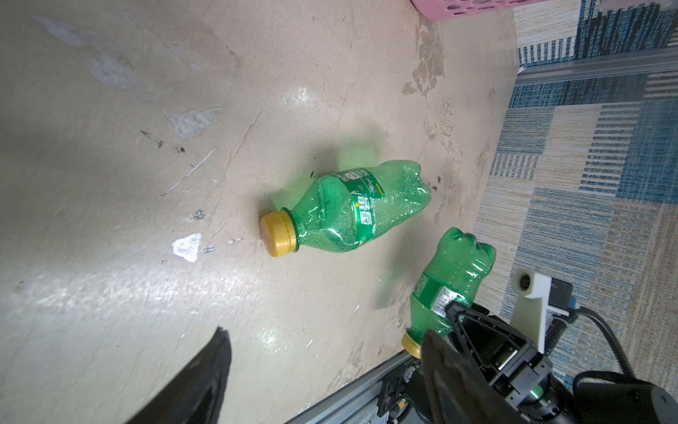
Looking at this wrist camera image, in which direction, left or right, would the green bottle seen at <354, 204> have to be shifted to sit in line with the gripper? Left
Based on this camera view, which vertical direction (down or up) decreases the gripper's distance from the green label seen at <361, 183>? Up
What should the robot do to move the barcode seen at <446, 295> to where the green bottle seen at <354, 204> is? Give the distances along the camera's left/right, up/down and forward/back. 12.2 cm left, 10.1 cm up and 10.4 cm back
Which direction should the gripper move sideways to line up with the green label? Right
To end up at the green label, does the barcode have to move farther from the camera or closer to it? Closer
